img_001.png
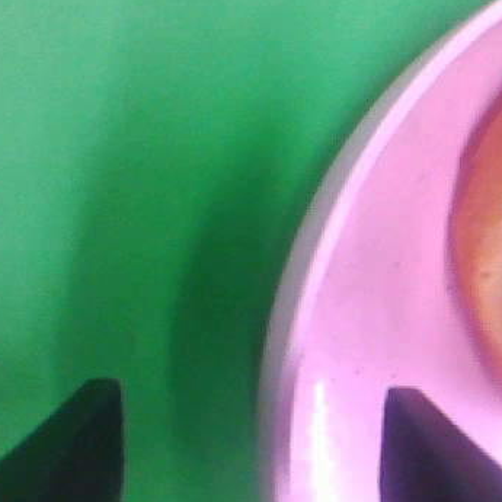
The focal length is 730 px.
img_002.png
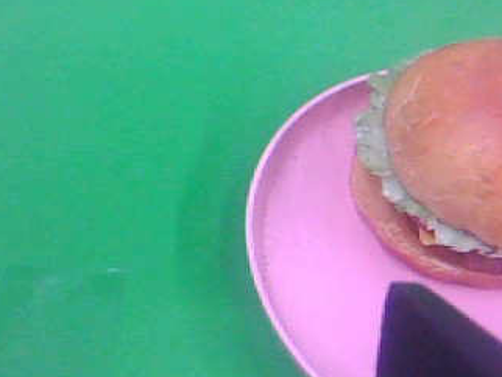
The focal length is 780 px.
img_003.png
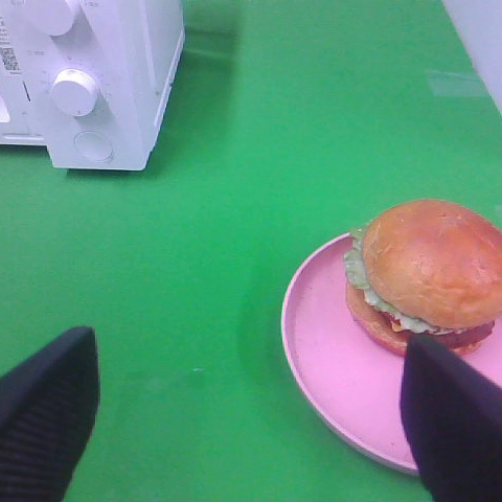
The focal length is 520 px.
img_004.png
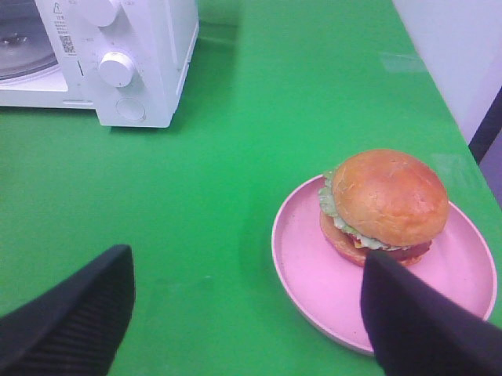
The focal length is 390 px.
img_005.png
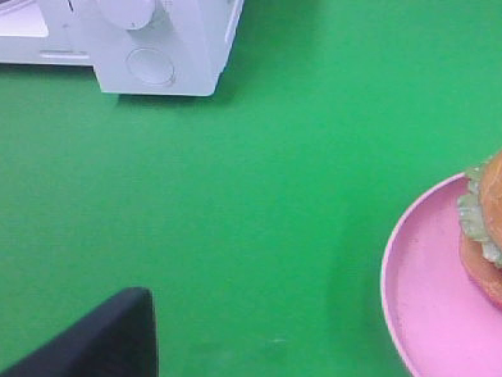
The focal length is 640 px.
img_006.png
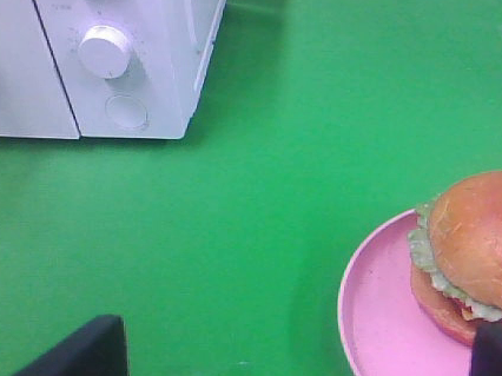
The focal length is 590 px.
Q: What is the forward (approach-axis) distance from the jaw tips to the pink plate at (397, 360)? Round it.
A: About 0.22 m, forward only.
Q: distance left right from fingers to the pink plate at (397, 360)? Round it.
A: Just about 0.06 m to the right.
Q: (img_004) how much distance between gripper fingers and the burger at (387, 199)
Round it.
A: Around 0.25 m to the burger at (387, 199).
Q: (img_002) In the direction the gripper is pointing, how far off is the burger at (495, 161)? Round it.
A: That'd be 0.19 m.
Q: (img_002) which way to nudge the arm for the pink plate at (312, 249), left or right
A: It's right for the pink plate at (312, 249).
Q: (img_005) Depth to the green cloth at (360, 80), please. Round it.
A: Around 0.55 m.
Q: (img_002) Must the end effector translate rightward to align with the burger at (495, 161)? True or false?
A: true
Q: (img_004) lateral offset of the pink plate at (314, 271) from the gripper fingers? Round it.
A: Looks like 0.07 m to the right.
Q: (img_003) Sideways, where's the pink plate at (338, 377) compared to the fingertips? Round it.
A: Estimate: 0.06 m to the right.
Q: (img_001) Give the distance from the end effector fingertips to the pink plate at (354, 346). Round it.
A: 0.03 m in a straight line.
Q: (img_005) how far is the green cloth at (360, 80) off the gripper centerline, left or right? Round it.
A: 0.02 m to the right or so.
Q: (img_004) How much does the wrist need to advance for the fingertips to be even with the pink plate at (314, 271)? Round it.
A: 0.22 m.
